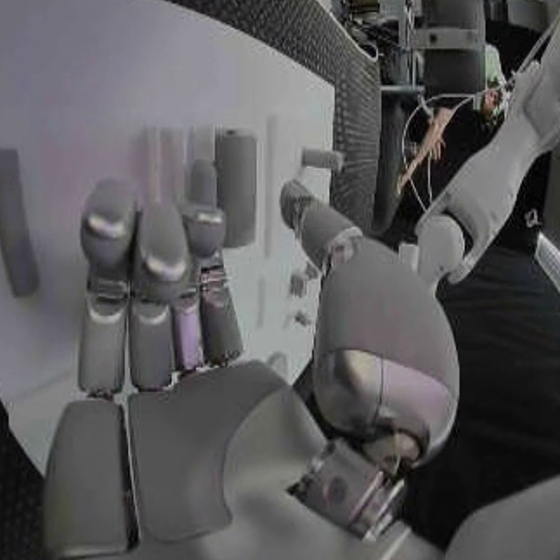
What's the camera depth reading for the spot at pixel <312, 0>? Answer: 20.1 cm
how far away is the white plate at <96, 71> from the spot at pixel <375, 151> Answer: 62.9 cm
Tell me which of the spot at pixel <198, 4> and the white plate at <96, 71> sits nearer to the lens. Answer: the white plate at <96, 71>
